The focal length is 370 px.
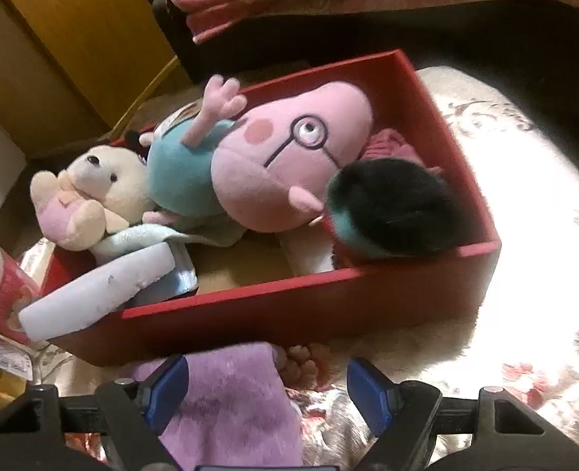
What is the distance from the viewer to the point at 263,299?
168 millimetres

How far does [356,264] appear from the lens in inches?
6.33

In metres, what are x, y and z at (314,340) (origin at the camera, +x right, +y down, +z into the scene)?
(0.015, 0.062, 0.212)

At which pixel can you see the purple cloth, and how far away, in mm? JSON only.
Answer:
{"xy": [228, 409], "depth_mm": 175}

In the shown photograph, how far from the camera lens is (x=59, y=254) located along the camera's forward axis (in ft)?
0.801

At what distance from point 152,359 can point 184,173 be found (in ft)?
0.412

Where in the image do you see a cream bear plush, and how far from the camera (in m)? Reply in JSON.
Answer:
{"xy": [90, 195], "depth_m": 0.240}

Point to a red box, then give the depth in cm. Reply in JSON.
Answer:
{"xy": [314, 299], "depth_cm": 17.0}

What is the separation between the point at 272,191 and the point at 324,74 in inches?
5.18

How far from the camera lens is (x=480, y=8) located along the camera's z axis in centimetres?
32.3

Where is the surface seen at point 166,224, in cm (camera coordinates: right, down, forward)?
(-8.6, -0.9, 25.0)

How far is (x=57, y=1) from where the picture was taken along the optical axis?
0.556 meters

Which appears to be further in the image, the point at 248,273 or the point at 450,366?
the point at 248,273

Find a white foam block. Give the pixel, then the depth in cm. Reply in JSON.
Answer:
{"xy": [99, 294], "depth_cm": 16.7}

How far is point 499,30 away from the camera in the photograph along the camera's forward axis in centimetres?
33.5

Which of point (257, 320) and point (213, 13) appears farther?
point (213, 13)

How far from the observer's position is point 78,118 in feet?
2.451

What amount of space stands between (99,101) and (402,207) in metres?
0.812

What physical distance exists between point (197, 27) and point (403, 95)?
1.039ft

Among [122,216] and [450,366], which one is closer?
[450,366]

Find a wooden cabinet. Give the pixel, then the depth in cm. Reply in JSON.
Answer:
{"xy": [55, 33], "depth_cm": 57.8}

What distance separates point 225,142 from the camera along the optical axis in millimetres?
208

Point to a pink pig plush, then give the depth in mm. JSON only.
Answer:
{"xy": [274, 165], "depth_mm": 193}
